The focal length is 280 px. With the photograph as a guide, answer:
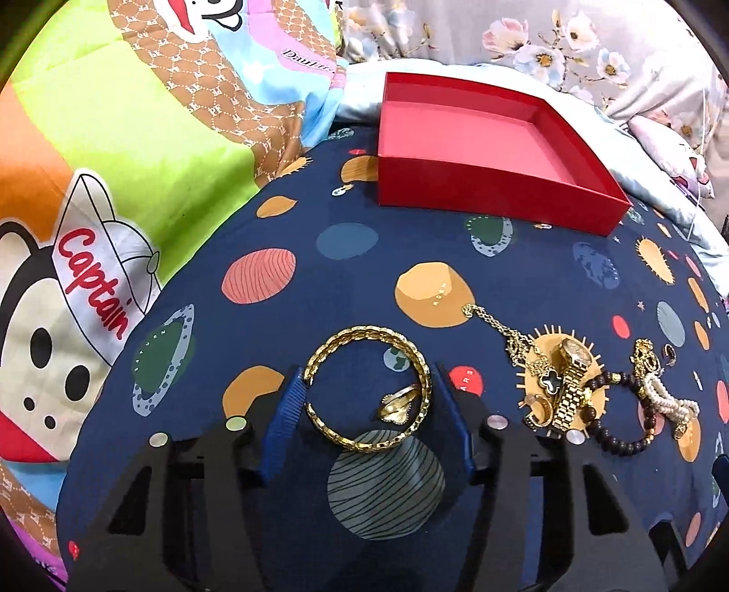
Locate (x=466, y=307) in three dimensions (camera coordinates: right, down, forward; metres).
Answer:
(0.056, 0.006, 0.148)

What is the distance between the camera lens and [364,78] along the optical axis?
1.622 ft

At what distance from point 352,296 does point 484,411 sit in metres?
0.095

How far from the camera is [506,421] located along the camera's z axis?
73mm

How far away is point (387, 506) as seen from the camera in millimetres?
87

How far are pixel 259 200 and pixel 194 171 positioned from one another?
6.8 cm

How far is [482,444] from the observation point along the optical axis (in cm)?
6.8

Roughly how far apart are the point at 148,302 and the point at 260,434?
0.156 metres

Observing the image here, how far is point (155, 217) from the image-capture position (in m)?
0.144

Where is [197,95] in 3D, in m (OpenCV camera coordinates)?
(-0.169, -0.202, 0.190)

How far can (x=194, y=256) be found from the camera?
18.1 cm

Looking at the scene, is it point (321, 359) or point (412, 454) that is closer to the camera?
point (412, 454)

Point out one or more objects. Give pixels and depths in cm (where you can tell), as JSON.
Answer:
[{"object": "small gold ring", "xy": [397, 404]}, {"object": "empty red box", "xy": [492, 150], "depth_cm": 26.3}, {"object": "navy planet-print bedcover", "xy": [319, 273], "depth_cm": 16.6}, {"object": "gold watch", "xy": [570, 383], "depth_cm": 11.0}, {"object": "wide gold bangle", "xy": [367, 387]}]

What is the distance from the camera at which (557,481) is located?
5.1 centimetres

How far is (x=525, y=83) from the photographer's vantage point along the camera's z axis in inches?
26.85

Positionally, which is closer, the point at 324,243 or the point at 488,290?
the point at 488,290

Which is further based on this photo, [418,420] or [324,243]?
[324,243]

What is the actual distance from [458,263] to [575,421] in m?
0.120
